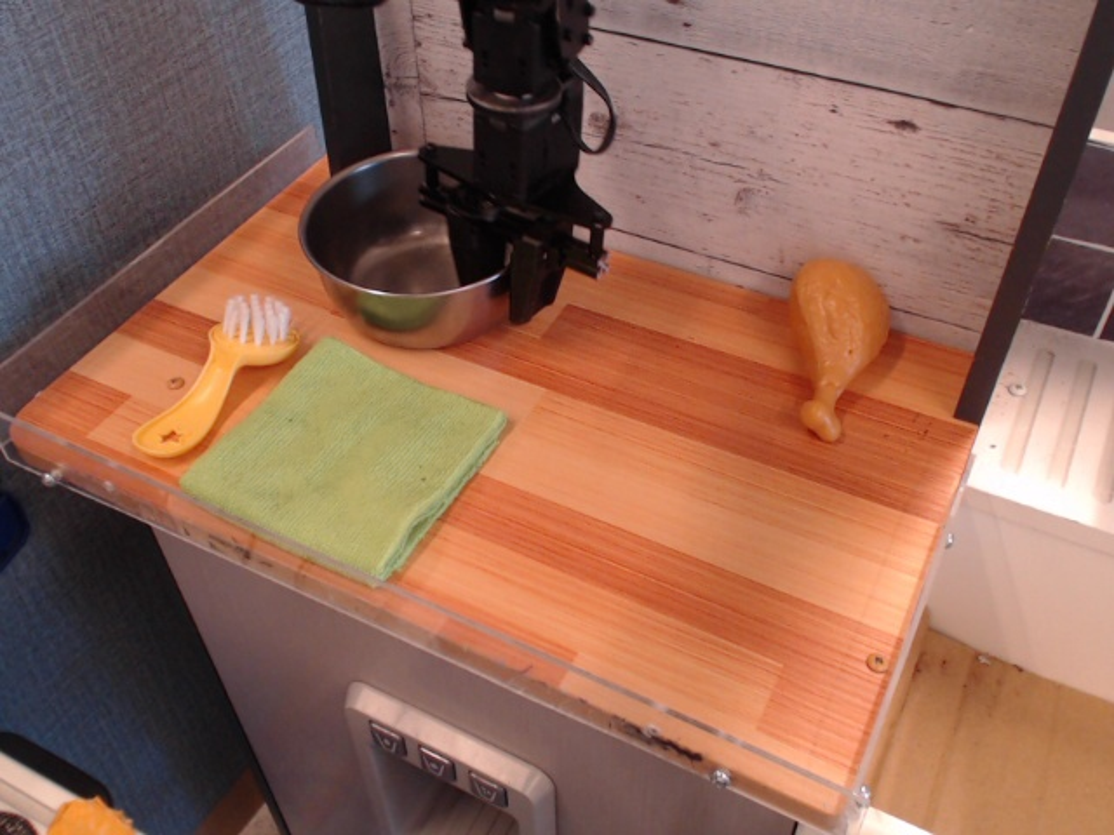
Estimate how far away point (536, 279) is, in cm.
47.8
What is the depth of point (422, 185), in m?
0.500
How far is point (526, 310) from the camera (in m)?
0.495
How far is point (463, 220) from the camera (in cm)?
48.3
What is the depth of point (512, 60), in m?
0.421
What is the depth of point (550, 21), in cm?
42.0
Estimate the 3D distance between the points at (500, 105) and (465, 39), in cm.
3.1
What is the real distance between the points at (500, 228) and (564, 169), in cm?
4.0
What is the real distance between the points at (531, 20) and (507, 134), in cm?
5.0
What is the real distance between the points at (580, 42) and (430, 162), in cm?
9.1
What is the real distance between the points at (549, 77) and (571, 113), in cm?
3.0
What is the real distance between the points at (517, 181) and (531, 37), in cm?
6.4
